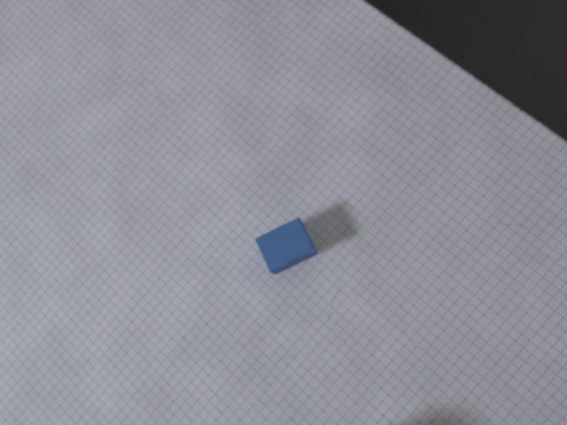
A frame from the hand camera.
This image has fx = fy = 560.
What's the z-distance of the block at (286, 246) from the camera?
About 486 mm.
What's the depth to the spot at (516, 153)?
About 495 mm.
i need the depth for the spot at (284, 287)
About 509 mm.
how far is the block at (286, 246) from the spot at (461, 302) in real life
About 158 mm.
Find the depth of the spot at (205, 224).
About 534 mm.
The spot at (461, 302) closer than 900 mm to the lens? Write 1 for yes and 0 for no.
1
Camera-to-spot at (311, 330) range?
About 498 mm.
